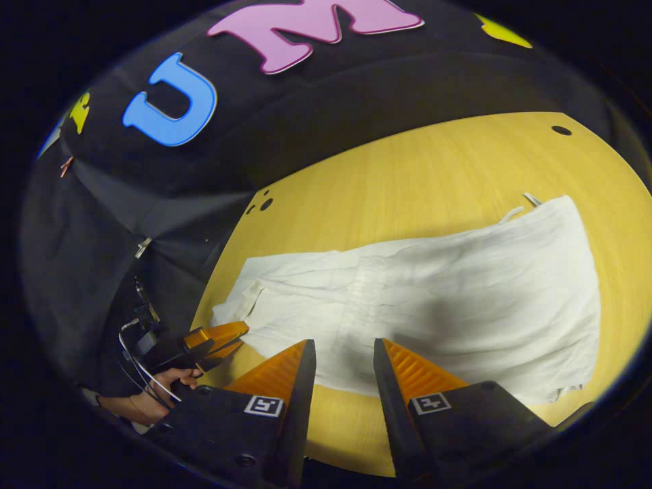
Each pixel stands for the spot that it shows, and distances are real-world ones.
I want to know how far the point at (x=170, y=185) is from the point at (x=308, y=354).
80.6 centimeters or so.

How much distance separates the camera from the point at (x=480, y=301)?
About 16.4 centimeters from the camera.

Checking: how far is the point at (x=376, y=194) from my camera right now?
Maybe 40.9 centimeters.

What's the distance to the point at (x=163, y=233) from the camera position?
It's 72.3 centimeters away.

